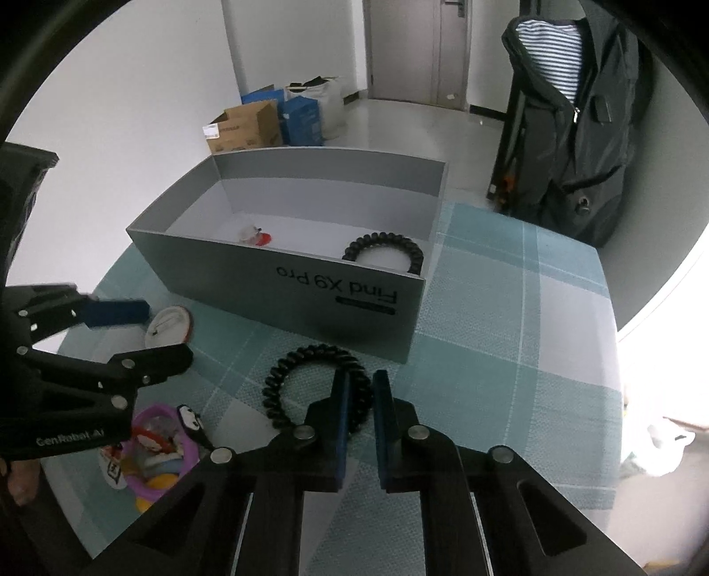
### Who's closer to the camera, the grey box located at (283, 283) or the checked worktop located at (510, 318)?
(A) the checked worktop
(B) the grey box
B

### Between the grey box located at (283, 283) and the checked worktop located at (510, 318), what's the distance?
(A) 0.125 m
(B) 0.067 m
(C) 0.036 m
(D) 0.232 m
A

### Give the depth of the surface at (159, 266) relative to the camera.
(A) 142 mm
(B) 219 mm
A

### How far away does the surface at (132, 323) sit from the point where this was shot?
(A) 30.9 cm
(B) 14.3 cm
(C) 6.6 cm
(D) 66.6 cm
B

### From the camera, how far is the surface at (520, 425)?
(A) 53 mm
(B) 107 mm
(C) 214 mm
B

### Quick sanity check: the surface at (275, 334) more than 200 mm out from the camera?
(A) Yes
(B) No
B

